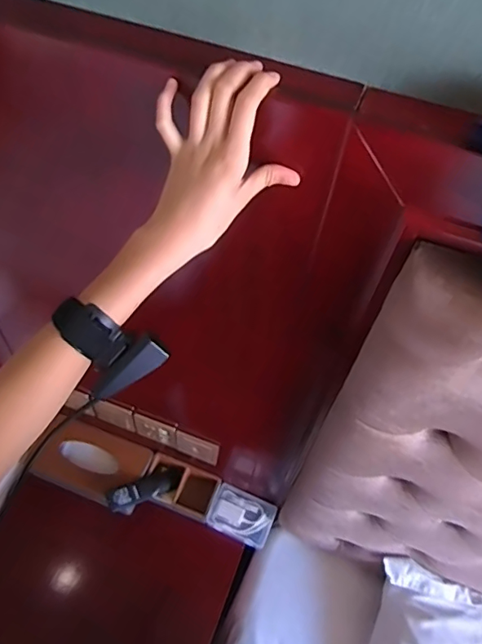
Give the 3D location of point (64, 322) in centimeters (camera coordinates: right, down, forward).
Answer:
(-13.7, 0.1, 39.0)

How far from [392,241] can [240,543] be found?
0.815 m

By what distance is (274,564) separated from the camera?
1035 millimetres

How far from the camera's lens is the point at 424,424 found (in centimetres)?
57.1

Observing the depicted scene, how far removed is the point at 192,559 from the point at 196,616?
0.367 ft

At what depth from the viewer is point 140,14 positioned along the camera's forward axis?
1.441ft

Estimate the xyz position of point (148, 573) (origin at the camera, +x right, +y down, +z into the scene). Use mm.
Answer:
(-211, 571, 1142)

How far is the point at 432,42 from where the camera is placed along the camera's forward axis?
375mm

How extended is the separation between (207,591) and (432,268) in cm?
91.3

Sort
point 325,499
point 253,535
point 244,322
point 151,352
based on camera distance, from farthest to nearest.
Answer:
point 244,322 > point 253,535 > point 325,499 > point 151,352

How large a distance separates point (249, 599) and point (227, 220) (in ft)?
2.889

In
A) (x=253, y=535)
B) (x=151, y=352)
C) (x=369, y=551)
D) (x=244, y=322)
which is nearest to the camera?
(x=151, y=352)

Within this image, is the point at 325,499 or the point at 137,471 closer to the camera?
the point at 325,499

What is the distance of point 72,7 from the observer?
1.495 ft

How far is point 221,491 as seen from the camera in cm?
109.0

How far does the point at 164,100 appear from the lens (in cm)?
40.4

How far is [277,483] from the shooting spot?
1.108 meters

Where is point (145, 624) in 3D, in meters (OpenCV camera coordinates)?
(-0.206, 0.654, 1.085)

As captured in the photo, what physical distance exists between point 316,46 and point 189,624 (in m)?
1.071

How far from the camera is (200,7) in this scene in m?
0.415

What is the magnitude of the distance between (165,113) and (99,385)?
23.1 cm

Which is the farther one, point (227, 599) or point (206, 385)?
point (206, 385)
